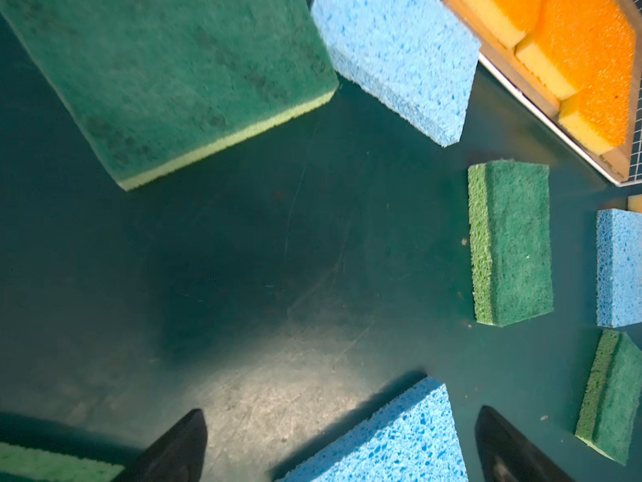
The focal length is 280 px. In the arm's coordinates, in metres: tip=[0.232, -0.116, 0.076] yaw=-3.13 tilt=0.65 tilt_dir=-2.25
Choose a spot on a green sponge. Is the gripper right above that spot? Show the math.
Green sponge: pixel (508, 187)
Where the gripper would land: (289, 350)
Gap right in the image: about 0.154 m
Gap up in the image: about 0.096 m
Image right, in the arm's axes = (cos(yaw), sin(yaw)) = (cos(-3.13), sin(-3.13)) = (-1.000, -0.012)
Image up, in the arm's axes = (-sin(yaw), cos(yaw)) = (0.012, -1.000)
Move = gap right * image right + gap up * image up = 0.154 * (-1.000, -0.012) + 0.096 * (0.012, -1.000) = (-0.153, -0.098) m
New position = tip + move = (0.232, -0.116) + (-0.153, -0.098) = (0.079, -0.214) m
Length of the move = sqrt((-0.153)^2 + (-0.098)^2) = 0.182 m
Lined up (within 0.02 m)? 0.182 >= 0.02, so no
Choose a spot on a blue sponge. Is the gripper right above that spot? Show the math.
Blue sponge: pixel (401, 46)
Where the gripper would land: (289, 350)
Gap right in the image: about 0.064 m
Gap up in the image: about 0.168 m
Image right, in the arm's axes = (cos(yaw), sin(yaw)) = (cos(-3.13), sin(-3.13)) = (-1.000, -0.012)
Image up, in the arm's axes = (-sin(yaw), cos(yaw)) = (0.012, -1.000)
Move = gap right * image right + gap up * image up = 0.064 * (-1.000, -0.012) + 0.168 * (0.012, -1.000) = (-0.062, -0.169) m
New position = tip + move = (0.232, -0.116) + (-0.062, -0.169) = (0.170, -0.285) m
Length of the move = sqrt((-0.062)^2 + (-0.169)^2) = 0.180 m
Lined up (within 0.02 m)? 0.180 >= 0.02, so no
